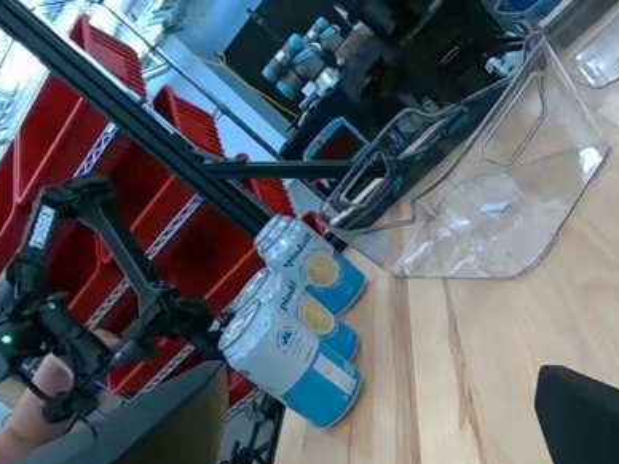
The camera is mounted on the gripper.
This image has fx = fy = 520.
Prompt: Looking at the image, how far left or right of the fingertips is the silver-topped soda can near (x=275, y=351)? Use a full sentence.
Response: Lining my fingers up with the silver-topped soda can near (x=275, y=351) takes a sideways move of 2.4 inches left.

